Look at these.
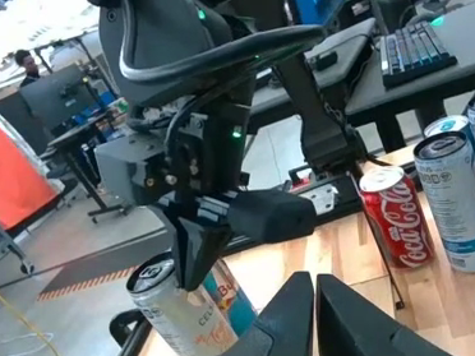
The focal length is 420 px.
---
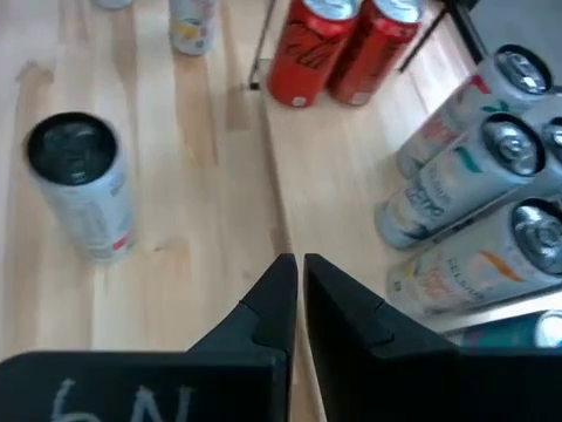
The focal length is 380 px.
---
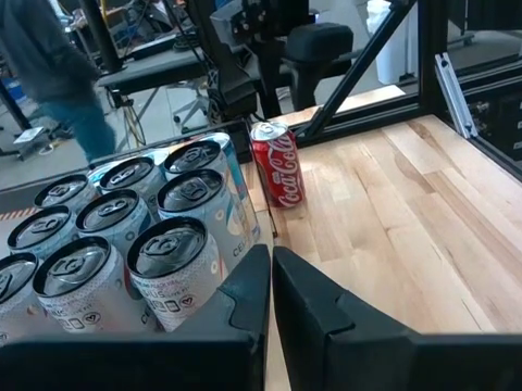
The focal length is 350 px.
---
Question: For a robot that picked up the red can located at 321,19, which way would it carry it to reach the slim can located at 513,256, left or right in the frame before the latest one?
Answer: right

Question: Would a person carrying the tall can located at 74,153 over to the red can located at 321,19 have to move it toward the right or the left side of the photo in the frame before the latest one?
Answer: right

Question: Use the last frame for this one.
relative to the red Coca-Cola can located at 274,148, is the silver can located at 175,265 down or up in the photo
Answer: down

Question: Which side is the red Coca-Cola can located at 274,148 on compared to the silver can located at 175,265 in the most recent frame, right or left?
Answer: right

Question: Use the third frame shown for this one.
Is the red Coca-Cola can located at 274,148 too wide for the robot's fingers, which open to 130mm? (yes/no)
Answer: no

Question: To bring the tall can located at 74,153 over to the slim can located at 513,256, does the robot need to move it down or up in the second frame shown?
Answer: down

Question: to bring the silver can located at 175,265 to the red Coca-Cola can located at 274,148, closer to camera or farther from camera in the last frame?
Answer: farther

